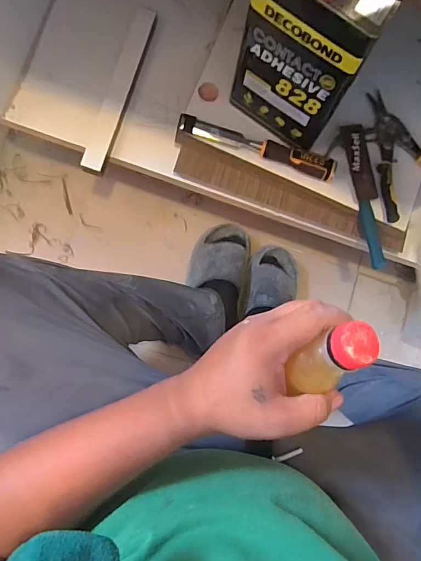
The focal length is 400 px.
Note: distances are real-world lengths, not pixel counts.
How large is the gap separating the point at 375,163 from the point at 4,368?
68.4 centimetres

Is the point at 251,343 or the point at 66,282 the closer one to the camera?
the point at 251,343

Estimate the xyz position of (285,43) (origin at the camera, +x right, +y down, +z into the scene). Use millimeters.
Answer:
(102, -308, 577)

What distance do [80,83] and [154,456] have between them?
2.323 ft

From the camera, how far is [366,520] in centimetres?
41.8

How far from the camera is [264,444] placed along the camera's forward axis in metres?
0.430

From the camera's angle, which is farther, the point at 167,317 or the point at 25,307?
the point at 167,317

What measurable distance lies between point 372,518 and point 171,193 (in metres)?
0.703

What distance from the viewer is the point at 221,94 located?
754 mm

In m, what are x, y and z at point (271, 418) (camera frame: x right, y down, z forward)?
(0.043, 0.097, 0.262)

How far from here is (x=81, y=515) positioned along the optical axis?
28.7 cm

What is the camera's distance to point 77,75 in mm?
777

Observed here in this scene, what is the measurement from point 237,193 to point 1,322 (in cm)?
45.4

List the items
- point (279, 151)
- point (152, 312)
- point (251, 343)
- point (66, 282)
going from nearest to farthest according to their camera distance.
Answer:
point (251, 343) → point (66, 282) → point (152, 312) → point (279, 151)

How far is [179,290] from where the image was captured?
70.3cm

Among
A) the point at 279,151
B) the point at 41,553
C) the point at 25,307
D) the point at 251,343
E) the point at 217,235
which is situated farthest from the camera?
the point at 217,235

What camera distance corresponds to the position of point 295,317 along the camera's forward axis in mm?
269

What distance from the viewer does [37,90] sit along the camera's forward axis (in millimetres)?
765

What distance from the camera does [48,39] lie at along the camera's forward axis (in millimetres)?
776

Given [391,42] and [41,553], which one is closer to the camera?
[41,553]

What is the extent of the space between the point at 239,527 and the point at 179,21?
0.865 meters

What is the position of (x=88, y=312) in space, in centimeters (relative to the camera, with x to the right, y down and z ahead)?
(-15.6, 4.7, 52.5)

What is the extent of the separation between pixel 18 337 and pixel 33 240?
0.451m
